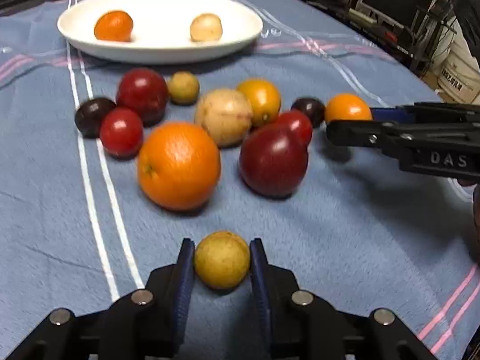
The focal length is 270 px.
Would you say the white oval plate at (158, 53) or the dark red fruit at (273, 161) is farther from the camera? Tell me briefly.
The white oval plate is farther.
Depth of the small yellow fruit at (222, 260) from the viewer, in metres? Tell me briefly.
Roughly 0.108 meters from the viewpoint.
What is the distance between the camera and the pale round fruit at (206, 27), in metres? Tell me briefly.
It's roughly 0.268 meters from the lens.
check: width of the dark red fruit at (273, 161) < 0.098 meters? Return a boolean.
True
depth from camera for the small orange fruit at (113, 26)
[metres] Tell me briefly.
About 0.239 meters from the camera.
